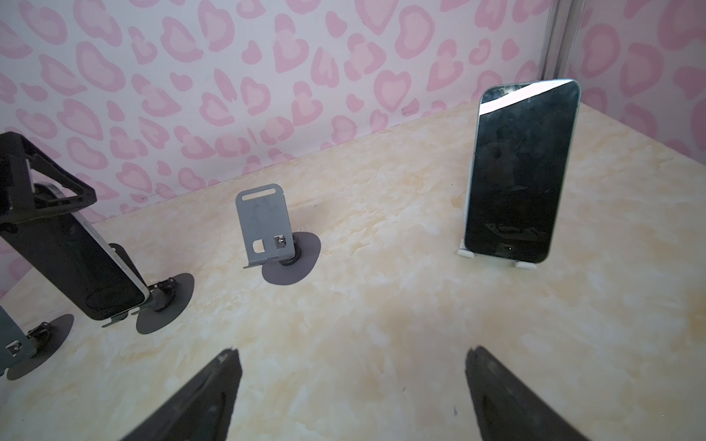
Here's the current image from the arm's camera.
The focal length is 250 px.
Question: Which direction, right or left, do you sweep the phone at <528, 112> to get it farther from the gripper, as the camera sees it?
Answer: Right.

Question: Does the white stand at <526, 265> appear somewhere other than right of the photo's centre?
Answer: No.

